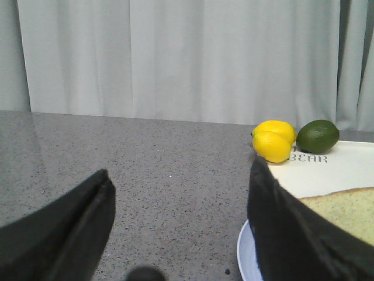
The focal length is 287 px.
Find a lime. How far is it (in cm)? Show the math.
Location: (318, 135)
Endpoints: (318, 120), (318, 154)
Span in the image = 154 - 120 = 34 px
Physical span ≈ 7.0 cm
Distance = focal length * physical span / span in the image = 287 * 7.0 / 34 = 59.1 cm
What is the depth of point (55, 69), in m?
0.743
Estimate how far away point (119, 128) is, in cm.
70.9
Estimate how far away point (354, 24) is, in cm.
63.5
